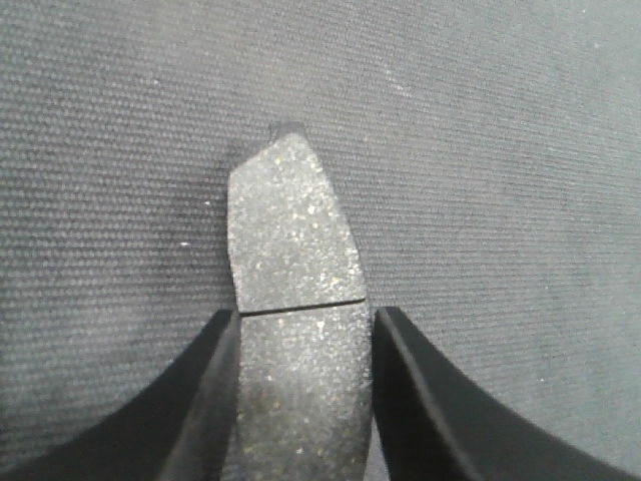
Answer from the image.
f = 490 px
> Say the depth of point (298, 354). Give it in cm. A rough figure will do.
12 centimetres
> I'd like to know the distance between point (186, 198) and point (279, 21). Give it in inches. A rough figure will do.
3 inches
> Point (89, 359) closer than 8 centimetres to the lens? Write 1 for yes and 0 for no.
0
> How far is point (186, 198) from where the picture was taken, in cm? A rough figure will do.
15 centimetres
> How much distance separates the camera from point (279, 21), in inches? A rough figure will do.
7 inches
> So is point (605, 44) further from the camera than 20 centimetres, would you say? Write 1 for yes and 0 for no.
1
